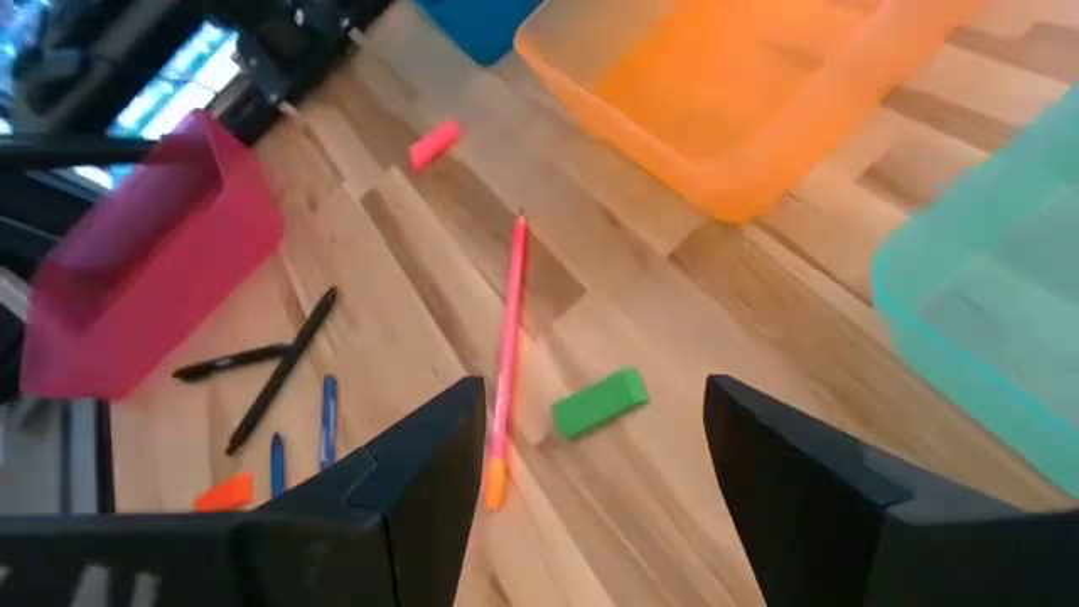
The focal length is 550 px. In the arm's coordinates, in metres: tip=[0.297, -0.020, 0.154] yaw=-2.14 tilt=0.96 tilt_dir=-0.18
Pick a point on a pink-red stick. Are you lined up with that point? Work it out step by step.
Pink-red stick: pixel (511, 321)
Where the gripper would land if lowered straight down: (755, 507)
Gap right in the image ≈ -0.122 m
Gap up in the image ≈ 0.115 m
Image right, in the arm's axes = (cos(yaw), sin(yaw)) = (cos(-2.14), sin(-2.14)) = (-0.539, -0.842)
Image up, in the arm's axes = (-sin(yaw), cos(yaw)) = (0.842, -0.539)
Move = gap right · image right + gap up · image up = -0.122 · (-0.539, -0.842) + 0.115 · (0.842, -0.539) = (0.163, 0.041) m
New position = tip + move = (0.297, -0.020) + (0.163, 0.041) = (0.460, 0.021) m
Distance to move = √(0.163² + 0.041²) = 0.168 m
Lined up (within 0.02 m)? 0.168 ≥ 0.02, so no
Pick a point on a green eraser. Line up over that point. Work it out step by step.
Green eraser: pixel (601, 405)
Where the gripper would land if lowered straight down: (755, 507)
Gap right in the image ≈ -0.066 m
Gap up in the image ≈ 0.054 m
Image right, in the arm's axes = (cos(yaw), sin(yaw)) = (cos(-2.14), sin(-2.14)) = (-0.539, -0.842)
Image up, in the arm's axes = (-sin(yaw), cos(yaw)) = (0.842, -0.539)
Move = gap right · image right + gap up · image up = -0.066 · (-0.539, -0.842) + 0.054 · (0.842, -0.539) = (0.081, 0.026) m
New position = tip + move = (0.297, -0.020) + (0.081, 0.026) = (0.378, 0.006) m
Distance to move = √(0.081² + 0.026²) = 0.085 m
Lined up already (within 0.02 m)? 0.085 ≥ 0.02, so no
